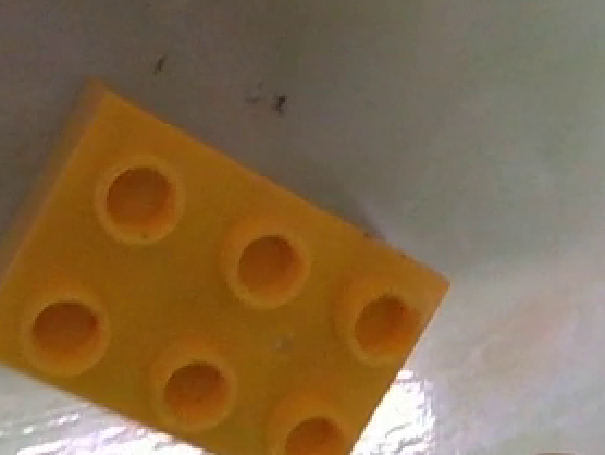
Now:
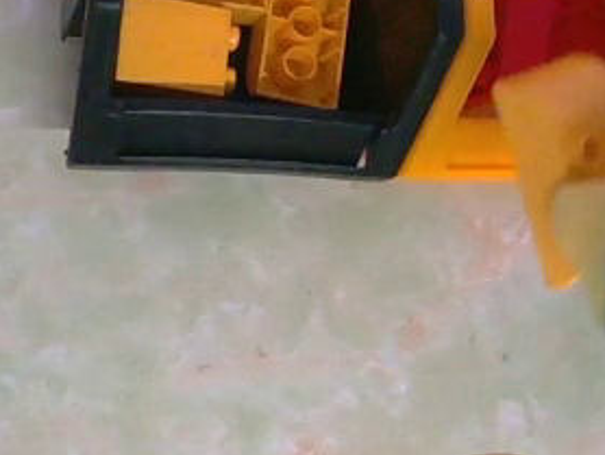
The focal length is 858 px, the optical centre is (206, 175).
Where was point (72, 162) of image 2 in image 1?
out of view
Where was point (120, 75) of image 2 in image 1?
out of view
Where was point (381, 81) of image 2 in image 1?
out of view
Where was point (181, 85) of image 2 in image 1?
out of view
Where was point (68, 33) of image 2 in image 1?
out of view
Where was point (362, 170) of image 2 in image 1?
out of view
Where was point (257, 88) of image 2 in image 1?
out of view
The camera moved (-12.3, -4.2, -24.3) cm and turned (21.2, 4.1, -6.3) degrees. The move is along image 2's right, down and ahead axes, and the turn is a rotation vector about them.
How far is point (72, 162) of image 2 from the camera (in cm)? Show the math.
Same point in image 1: out of view, so can't triangulate
Depth by eye: about 27.9 cm
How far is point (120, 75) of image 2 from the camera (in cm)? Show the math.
Same point in image 1: out of view, so can't triangulate
Depth by eye: about 28.5 cm
